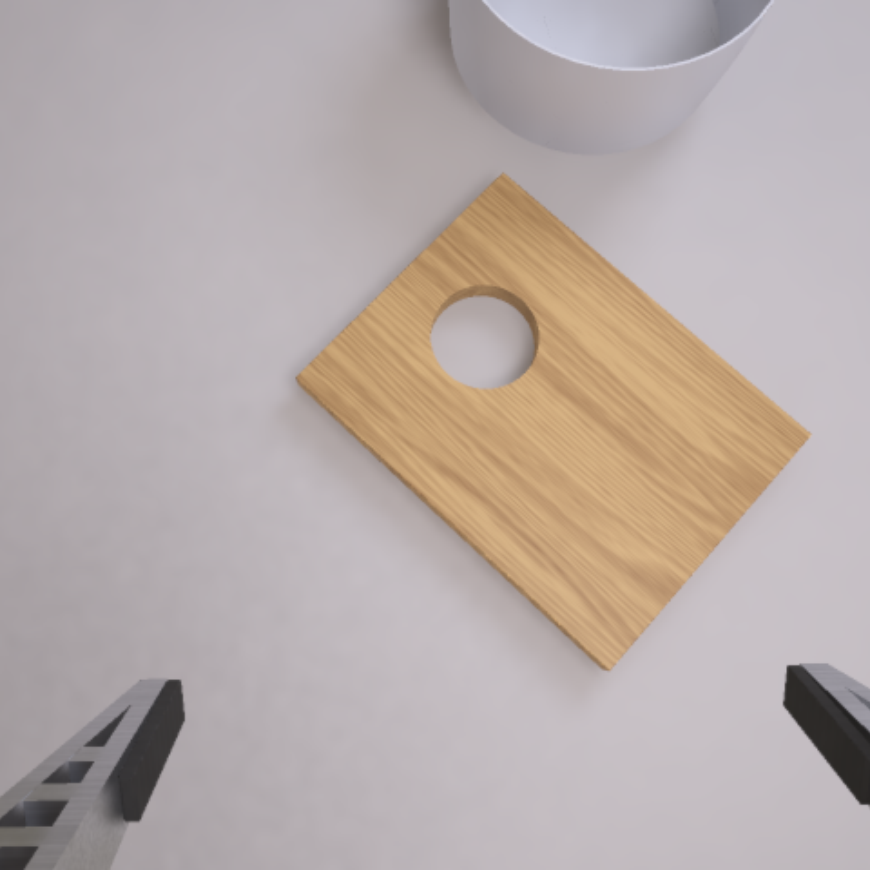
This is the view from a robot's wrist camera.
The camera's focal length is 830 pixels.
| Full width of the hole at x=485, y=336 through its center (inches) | 2.0 |
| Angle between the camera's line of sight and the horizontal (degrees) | 78 |
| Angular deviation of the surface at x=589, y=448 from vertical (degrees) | 90 |
